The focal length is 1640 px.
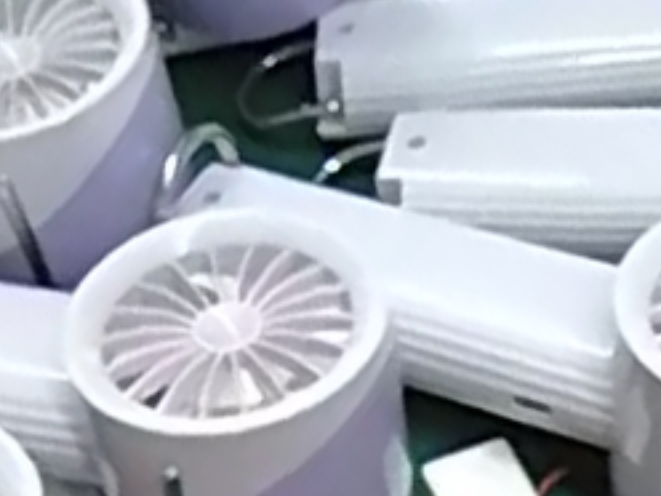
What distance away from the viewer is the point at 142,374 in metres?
0.312

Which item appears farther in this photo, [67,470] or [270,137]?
[270,137]

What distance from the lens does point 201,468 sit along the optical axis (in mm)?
299

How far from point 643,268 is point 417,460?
6.7cm

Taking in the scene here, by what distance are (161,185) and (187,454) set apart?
94mm

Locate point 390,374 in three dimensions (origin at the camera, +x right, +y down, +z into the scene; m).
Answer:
(0.012, 0.026, 0.329)

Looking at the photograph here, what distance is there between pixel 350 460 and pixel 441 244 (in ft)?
0.272

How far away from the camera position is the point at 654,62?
0.403 m

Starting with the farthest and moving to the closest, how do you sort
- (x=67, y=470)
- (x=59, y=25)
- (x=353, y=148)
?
(x=353, y=148) > (x=59, y=25) > (x=67, y=470)

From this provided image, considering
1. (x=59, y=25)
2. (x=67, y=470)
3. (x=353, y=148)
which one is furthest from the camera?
(x=353, y=148)

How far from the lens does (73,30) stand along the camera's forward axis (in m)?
0.377

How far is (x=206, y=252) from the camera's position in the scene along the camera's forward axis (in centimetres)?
33.1

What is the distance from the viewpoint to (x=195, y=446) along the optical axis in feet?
0.976

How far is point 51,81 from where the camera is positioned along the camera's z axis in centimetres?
36.8

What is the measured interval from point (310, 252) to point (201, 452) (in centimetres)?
5.4

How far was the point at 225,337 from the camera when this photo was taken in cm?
31.7

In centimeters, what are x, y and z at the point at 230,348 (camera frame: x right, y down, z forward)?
(-1.9, 1.9, 31.4)

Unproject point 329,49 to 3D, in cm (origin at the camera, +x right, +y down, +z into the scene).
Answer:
(0.0, -5.1, 42.2)

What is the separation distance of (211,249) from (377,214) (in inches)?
2.90

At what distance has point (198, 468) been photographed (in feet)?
0.984

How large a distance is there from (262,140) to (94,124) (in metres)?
0.084
